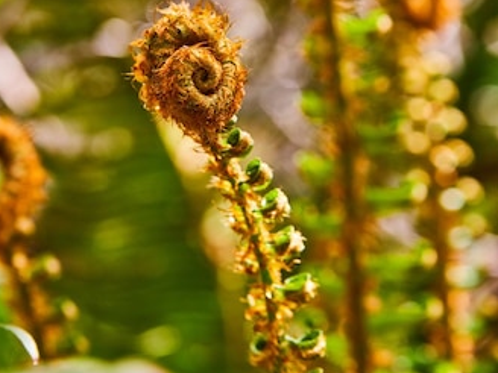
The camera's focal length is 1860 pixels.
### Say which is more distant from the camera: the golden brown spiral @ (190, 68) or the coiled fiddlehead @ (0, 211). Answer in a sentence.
Between the coiled fiddlehead @ (0, 211) and the golden brown spiral @ (190, 68), the one that lies farther from the camera is the coiled fiddlehead.

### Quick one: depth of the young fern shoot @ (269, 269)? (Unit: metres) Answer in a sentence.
From the viewpoint of this photo, the young fern shoot @ (269, 269) is 0.400 metres away.

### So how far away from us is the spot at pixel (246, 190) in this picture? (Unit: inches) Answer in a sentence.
The spot at pixel (246, 190) is at a depth of 15.3 inches.

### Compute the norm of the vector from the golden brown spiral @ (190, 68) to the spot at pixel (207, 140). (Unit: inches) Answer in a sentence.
The distance from the golden brown spiral @ (190, 68) to the spot at pixel (207, 140) is 0.6 inches.

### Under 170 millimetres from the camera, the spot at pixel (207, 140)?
no

